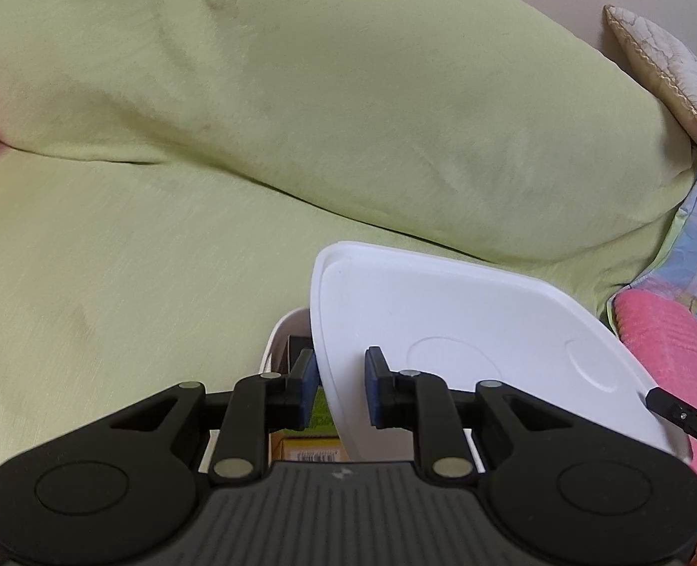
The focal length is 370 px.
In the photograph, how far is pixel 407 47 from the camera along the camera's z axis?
41.9cm

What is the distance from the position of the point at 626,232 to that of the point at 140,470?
79.3 cm

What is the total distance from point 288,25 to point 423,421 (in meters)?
0.51

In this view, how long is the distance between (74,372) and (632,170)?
0.86 m

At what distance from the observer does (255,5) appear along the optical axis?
39.2 cm

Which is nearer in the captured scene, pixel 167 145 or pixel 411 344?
pixel 411 344

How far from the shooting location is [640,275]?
0.62 metres

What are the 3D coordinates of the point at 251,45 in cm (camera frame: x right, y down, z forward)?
(-13.4, -32.9, 43.1)

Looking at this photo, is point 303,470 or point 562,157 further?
point 562,157

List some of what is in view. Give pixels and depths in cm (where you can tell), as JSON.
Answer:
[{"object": "pink towel", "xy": [669, 345]}, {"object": "beige cushion", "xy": [678, 81]}, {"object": "white box", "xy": [278, 340]}, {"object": "light green cover", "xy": [293, 120], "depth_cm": 50.3}, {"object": "white plastic lid", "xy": [469, 340]}]

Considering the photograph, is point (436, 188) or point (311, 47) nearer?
point (311, 47)

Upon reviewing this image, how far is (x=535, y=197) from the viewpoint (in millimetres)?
545

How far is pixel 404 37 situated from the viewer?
41.0 centimetres

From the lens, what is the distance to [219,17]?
1.334 ft

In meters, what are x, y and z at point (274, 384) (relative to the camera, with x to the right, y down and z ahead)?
(-0.022, 0.030, 0.108)

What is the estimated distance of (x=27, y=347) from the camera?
0.985 ft

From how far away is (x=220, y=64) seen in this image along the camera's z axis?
451mm

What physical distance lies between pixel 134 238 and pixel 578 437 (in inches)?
21.00
